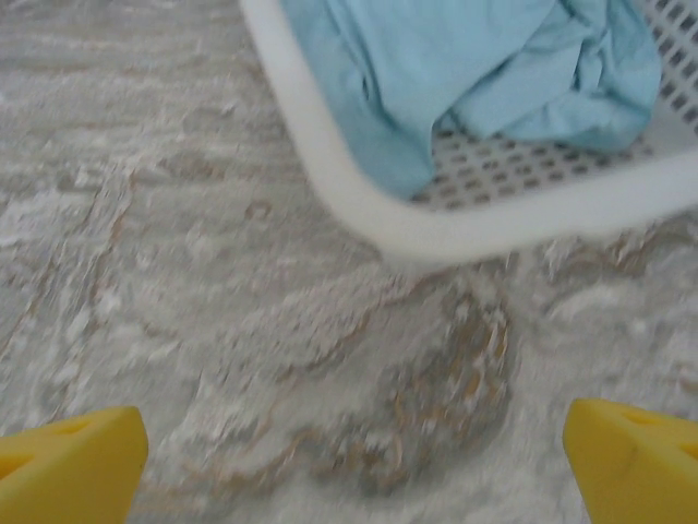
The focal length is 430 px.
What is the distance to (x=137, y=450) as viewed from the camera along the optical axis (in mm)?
92

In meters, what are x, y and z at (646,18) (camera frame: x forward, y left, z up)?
(0.254, -0.178, 0.147)

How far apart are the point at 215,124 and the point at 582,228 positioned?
0.22 metres

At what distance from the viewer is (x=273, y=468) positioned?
174 mm

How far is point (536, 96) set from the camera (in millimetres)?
236

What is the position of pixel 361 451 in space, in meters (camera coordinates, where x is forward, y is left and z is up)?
(0.178, -0.005, -0.079)

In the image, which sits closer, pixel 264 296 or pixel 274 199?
pixel 264 296

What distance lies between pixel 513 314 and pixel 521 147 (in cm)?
9.9

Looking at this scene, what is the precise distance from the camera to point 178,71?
0.28m

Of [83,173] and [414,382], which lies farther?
[83,173]

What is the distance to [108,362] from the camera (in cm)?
19.2

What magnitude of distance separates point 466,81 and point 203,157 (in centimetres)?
15.4

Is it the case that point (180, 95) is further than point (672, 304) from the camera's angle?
Yes

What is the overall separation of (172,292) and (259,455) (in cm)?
8.9

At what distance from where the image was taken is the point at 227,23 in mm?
305

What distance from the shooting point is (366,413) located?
185mm

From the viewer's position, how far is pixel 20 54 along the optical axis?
0.29 metres
